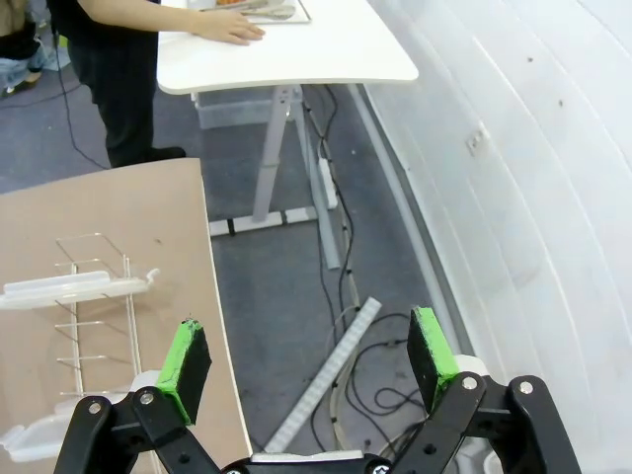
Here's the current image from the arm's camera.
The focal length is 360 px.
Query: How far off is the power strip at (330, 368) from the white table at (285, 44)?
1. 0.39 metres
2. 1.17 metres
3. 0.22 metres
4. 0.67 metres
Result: 2. 1.17 metres
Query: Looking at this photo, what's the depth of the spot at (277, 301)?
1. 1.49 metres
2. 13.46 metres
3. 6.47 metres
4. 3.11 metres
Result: 1. 1.49 metres
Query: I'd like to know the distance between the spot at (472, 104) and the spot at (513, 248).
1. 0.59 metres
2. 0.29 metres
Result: 1. 0.59 metres
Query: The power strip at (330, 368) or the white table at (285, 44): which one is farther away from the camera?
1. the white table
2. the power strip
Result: 2. the power strip
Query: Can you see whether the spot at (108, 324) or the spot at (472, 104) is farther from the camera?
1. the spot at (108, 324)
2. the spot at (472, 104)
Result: 2. the spot at (472, 104)
